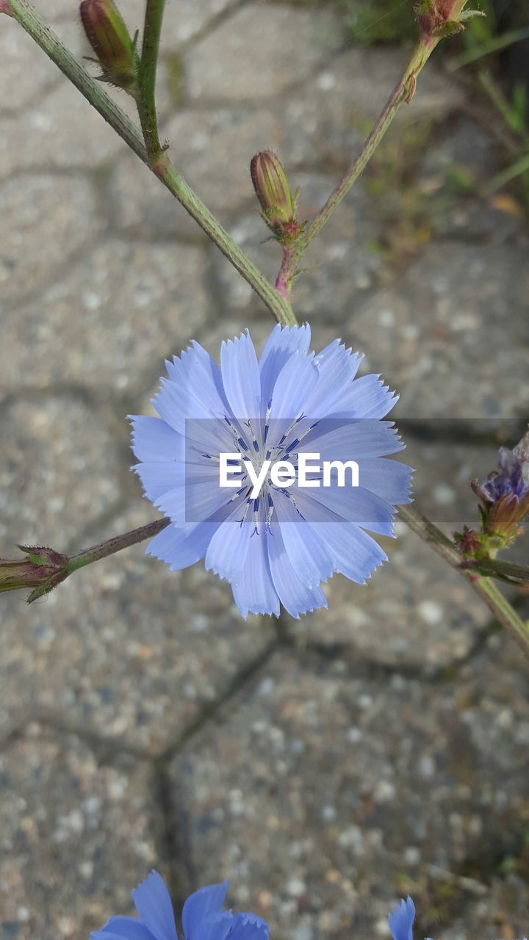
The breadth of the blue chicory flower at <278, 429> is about 3.6 centimetres.
